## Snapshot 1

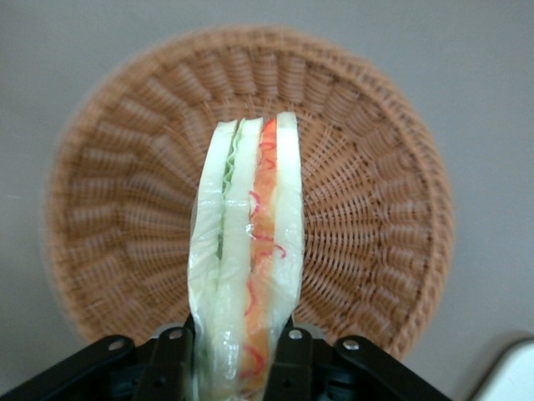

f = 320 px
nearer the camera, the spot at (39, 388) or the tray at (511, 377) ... The spot at (39, 388).
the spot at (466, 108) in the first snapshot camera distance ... 268 mm.
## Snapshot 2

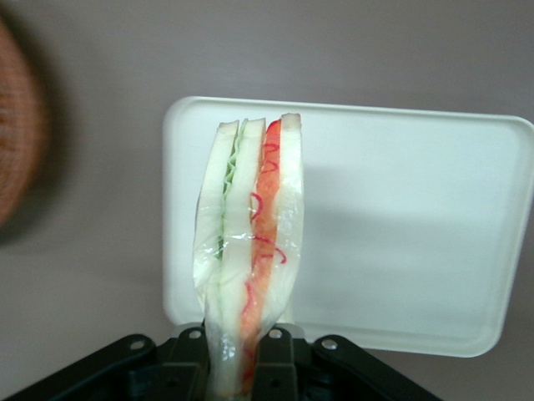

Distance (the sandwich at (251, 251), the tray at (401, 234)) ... 263 mm.
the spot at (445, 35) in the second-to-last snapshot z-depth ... 259 mm.
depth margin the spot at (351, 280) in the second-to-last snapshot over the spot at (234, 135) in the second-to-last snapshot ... 113 mm.
